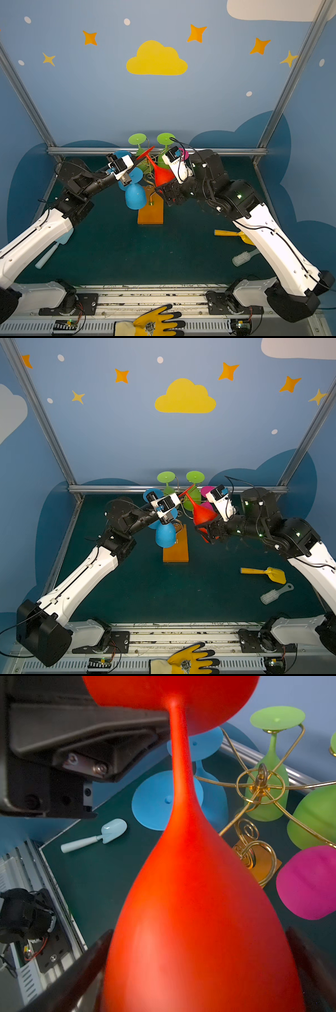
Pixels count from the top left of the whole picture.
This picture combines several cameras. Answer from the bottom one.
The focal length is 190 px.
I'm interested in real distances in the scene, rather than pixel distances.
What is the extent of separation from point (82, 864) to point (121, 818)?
7.03 inches

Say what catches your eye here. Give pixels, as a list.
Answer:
- wine glass rack (261, 786)

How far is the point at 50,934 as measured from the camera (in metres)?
0.542

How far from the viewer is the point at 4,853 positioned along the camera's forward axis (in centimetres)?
72.6

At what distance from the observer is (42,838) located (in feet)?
2.536

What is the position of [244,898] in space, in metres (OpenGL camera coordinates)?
(0.028, -0.018, -0.066)

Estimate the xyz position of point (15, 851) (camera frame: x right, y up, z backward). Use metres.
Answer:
(-0.502, -0.020, -0.727)

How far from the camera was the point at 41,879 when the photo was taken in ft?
2.117

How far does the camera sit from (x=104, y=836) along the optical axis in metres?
0.648

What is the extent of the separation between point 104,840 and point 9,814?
0.536 m

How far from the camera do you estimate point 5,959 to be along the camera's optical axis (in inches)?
21.60

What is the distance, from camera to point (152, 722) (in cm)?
9.0

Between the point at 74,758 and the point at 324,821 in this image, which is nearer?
the point at 74,758

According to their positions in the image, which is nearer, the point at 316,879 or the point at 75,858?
the point at 316,879

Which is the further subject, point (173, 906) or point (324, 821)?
point (324, 821)

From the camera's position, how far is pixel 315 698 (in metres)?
0.365

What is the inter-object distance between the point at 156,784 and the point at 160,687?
0.135 meters

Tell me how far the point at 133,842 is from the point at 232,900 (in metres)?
0.567
